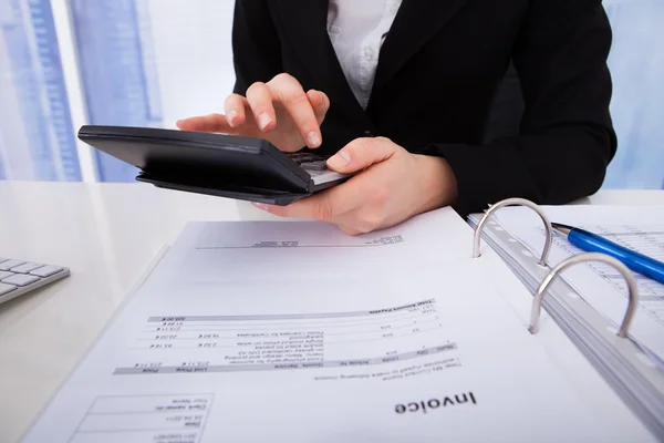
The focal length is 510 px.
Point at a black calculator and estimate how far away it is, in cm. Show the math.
Pixel: (216, 163)
Edges: (79, 136), (346, 178)
Span in the image = sqrt((346 - 79)^2 + (178 - 136)^2) = 270 px
True span: about 17.0 cm
Distance = focal length * true span / span in the image = 510 * 17.0 / 270 = 32.1 cm
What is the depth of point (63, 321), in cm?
32.8
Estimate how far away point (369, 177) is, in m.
0.398
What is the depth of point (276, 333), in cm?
29.1
